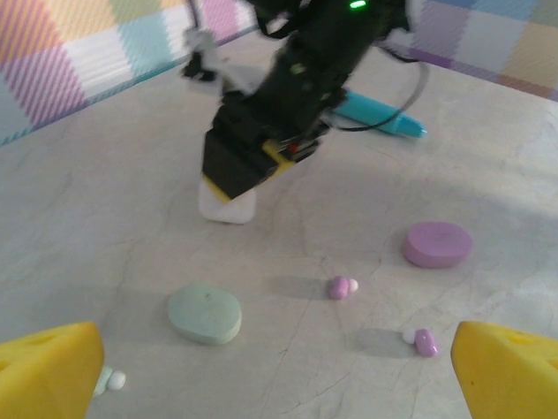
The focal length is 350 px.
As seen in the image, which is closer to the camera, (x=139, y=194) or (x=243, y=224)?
(x=243, y=224)

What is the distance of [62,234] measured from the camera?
13.72 inches

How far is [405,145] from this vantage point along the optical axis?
0.459 meters

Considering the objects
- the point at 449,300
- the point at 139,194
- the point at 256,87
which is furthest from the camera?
the point at 139,194

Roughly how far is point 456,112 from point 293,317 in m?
0.413

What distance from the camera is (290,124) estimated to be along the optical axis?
0.875ft

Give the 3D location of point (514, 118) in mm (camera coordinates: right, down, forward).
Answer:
(345, -133, 509)

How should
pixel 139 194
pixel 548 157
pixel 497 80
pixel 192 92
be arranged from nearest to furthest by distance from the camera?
pixel 139 194
pixel 548 157
pixel 192 92
pixel 497 80

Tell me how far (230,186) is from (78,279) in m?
0.170

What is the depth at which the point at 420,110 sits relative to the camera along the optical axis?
51.9 cm

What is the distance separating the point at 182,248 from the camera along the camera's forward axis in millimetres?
340

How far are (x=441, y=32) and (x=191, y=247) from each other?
2.062 ft

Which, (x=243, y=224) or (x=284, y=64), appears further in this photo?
(x=243, y=224)

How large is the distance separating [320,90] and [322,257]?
0.157m

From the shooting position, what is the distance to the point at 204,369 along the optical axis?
0.264m

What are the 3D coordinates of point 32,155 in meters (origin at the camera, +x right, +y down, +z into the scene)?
(-0.316, -0.070, 0.435)

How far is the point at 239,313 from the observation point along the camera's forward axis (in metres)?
0.273

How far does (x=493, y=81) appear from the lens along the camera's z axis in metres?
0.647

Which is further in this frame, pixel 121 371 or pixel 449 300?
pixel 449 300

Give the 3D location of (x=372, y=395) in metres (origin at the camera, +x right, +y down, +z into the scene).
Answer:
(0.068, 0.137, 0.253)

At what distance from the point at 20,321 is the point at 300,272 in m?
0.243

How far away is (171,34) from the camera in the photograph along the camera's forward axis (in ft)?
1.987

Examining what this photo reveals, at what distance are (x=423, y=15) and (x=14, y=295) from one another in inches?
30.23
